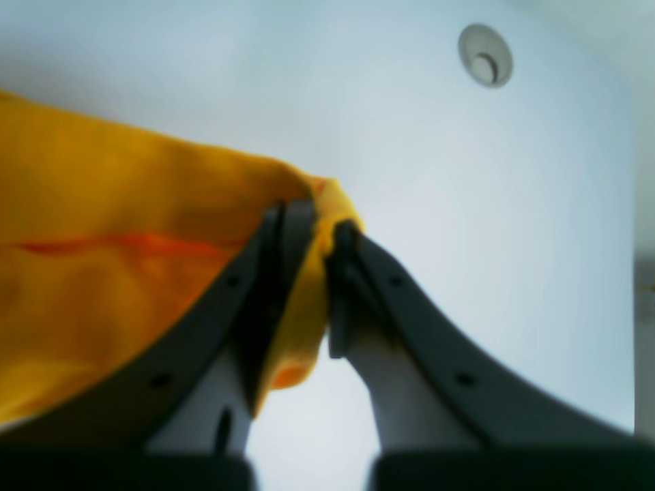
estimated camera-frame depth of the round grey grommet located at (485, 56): 37.5 centimeters.
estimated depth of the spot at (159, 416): 5.1 centimeters.
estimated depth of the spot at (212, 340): 6.7 centimeters.
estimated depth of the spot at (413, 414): 6.7 centimeters.
